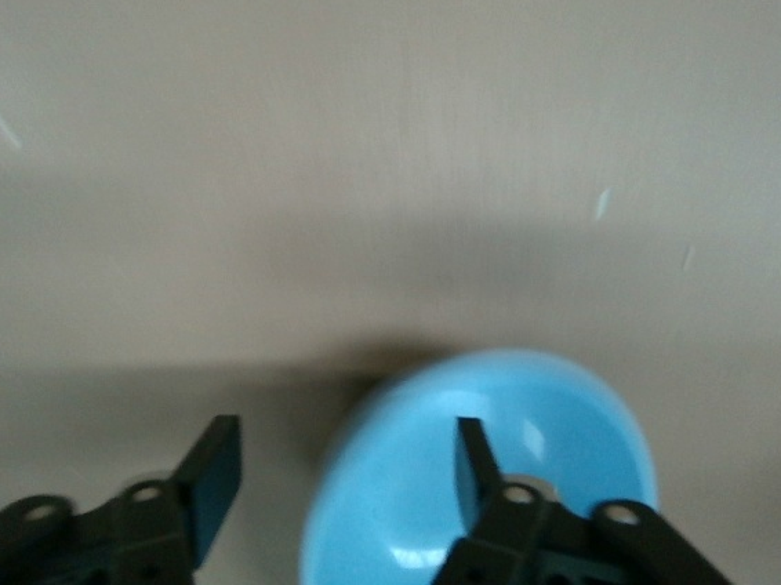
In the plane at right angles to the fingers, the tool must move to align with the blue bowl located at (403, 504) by 2.0 centimeters to the right and 4.3 centimeters down.
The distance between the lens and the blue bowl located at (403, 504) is 21.8 centimeters.
